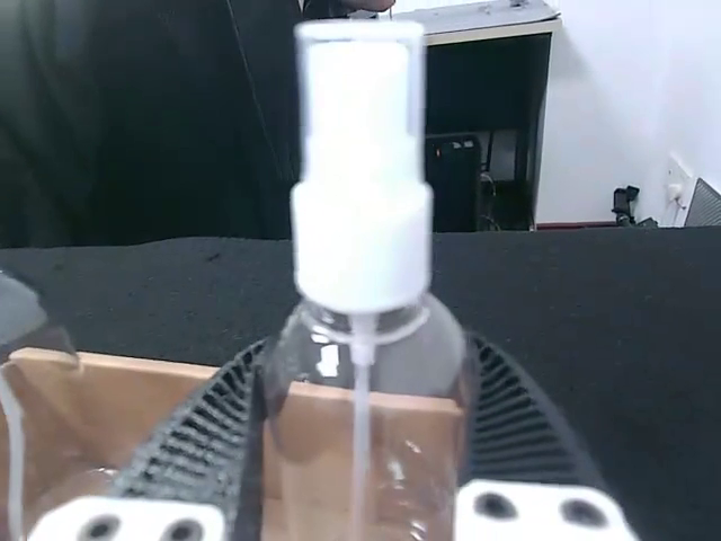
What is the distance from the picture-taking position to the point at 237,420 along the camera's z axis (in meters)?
0.097

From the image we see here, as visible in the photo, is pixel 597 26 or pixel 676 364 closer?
pixel 676 364

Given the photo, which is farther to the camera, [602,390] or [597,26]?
[597,26]

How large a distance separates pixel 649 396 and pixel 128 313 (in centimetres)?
22.9

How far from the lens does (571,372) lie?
195mm

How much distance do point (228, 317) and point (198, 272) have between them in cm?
4.7

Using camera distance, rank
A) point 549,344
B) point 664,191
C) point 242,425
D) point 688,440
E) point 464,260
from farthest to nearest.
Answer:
point 664,191 > point 464,260 > point 549,344 > point 688,440 > point 242,425

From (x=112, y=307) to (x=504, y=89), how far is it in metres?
1.355

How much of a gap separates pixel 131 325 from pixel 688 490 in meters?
0.231

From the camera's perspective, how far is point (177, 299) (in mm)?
260

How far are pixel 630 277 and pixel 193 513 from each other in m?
0.223

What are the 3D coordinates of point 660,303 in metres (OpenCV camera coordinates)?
(0.132, 0.017, 0.221)

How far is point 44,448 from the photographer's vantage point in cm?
18.1

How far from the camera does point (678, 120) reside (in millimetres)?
1085

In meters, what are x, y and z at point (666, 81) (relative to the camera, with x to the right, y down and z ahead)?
(0.706, -0.412, 1.158)

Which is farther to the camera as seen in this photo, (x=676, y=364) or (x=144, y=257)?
(x=144, y=257)

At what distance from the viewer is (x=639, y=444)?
168 mm

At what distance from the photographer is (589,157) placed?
4.630 ft

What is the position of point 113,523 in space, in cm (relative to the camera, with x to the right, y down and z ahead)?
(-3.5, 3.8, 7.6)

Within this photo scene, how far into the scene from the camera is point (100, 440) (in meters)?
0.185

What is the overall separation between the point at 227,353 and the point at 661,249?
213mm

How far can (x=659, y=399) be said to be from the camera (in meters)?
0.181

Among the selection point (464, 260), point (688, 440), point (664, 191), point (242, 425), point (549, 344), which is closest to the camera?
point (242, 425)
